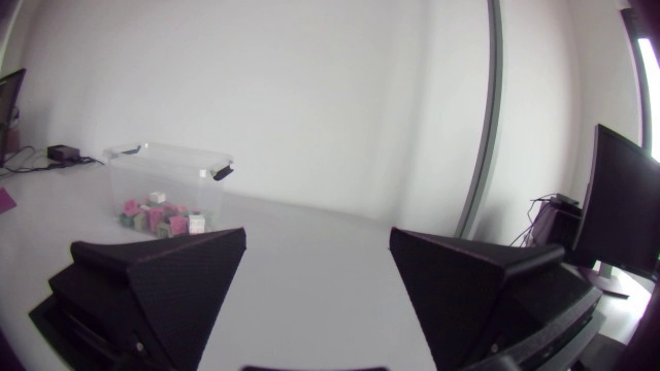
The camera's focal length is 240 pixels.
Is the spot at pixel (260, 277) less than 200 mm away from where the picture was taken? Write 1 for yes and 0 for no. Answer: 0
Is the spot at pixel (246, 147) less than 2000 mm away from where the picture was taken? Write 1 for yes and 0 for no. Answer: 1
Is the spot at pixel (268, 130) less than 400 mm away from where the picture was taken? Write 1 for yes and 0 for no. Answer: 0
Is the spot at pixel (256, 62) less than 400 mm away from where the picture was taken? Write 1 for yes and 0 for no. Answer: 0
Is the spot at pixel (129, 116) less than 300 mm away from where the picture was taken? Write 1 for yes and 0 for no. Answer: 0
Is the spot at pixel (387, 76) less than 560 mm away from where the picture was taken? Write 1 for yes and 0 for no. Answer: 0
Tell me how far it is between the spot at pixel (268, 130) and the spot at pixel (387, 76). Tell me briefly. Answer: Best guess: 456 mm.
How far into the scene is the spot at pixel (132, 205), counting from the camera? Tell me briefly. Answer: Roughly 382 mm from the viewpoint.
